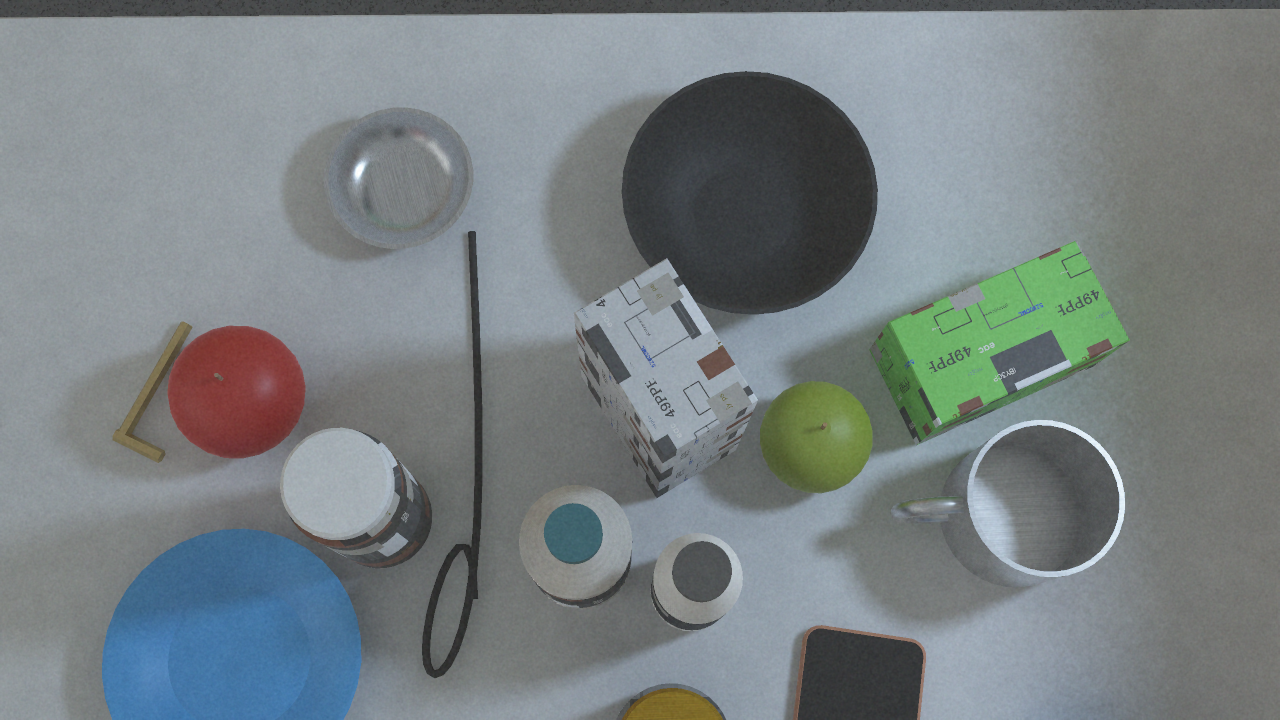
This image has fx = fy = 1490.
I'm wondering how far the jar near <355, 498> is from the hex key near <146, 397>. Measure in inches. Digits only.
9.0
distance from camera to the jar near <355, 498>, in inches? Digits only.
29.3
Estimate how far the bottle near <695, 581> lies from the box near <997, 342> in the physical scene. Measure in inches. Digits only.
9.3
